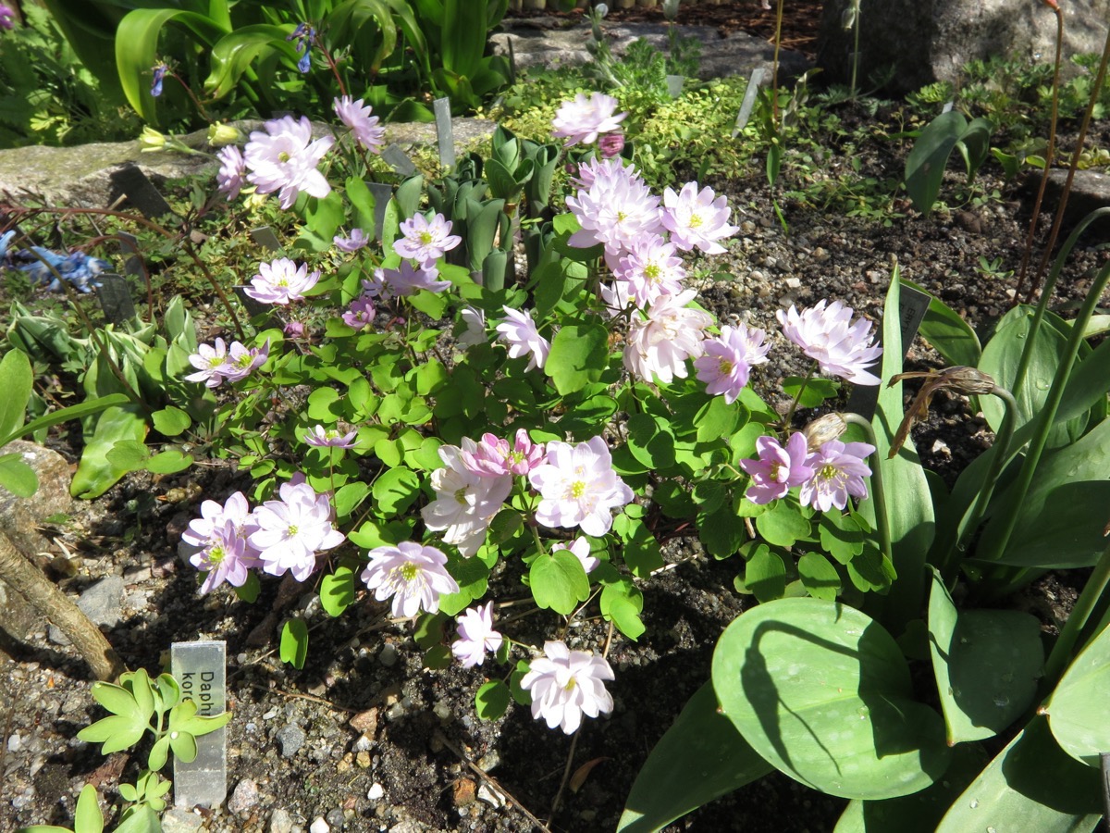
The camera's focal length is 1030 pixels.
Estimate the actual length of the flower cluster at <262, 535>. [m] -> Around 0.045 m.
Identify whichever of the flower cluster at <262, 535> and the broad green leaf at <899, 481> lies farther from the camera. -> The broad green leaf.
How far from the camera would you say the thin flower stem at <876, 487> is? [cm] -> Around 32.4 cm.
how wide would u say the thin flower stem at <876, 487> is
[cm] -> Around 0.3 cm.
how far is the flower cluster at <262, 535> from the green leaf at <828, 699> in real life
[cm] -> Around 17.6 cm.
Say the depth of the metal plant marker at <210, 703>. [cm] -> Around 35.0 cm.
